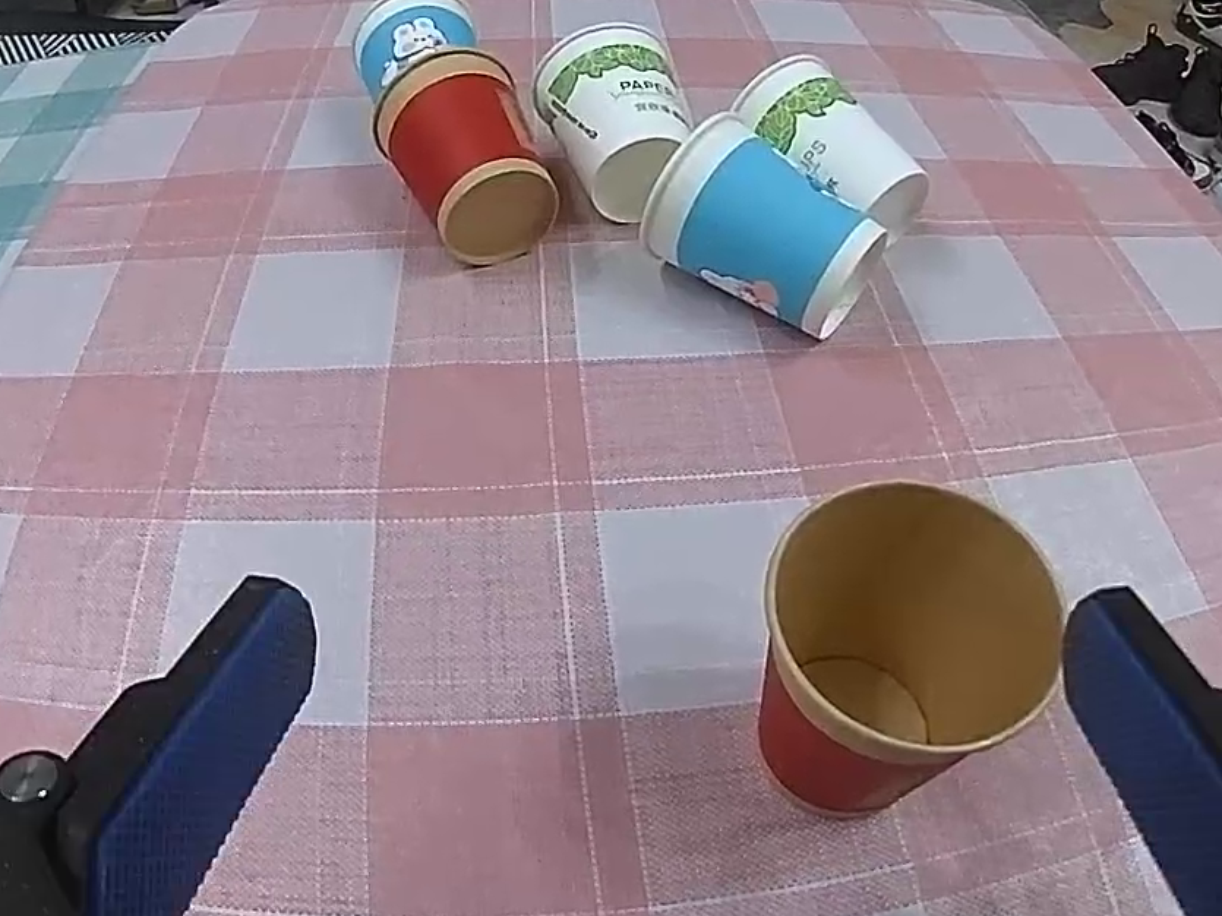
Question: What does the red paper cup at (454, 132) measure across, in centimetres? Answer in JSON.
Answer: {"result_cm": 5.8}

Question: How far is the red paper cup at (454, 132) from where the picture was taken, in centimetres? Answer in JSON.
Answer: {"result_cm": 37.8}

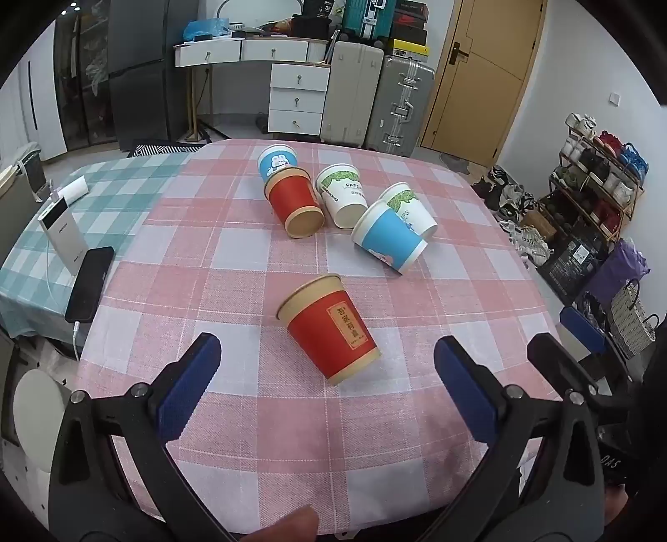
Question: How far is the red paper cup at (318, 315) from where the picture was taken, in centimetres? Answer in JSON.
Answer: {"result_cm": 20.8}

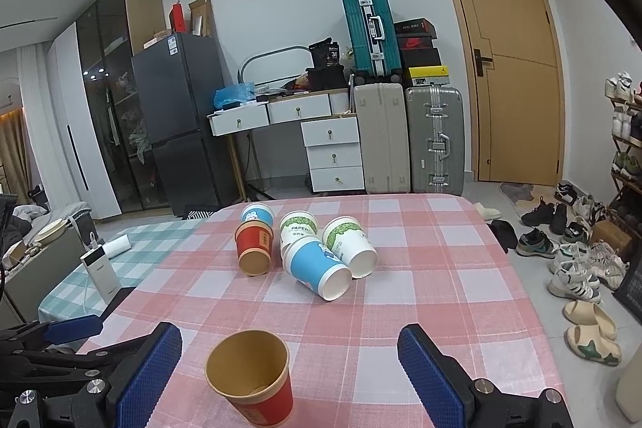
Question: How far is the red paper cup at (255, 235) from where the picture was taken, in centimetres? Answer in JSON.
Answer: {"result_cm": 48.4}

